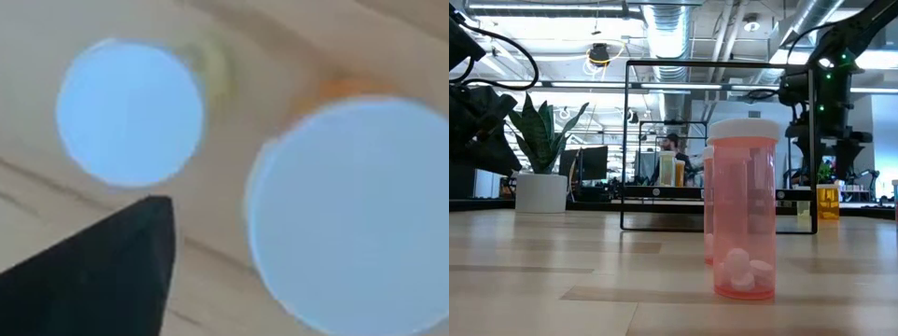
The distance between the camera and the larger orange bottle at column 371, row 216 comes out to twelve centimetres.
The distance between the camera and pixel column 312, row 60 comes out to eighteen centimetres.
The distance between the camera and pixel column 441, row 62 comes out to seventeen centimetres.
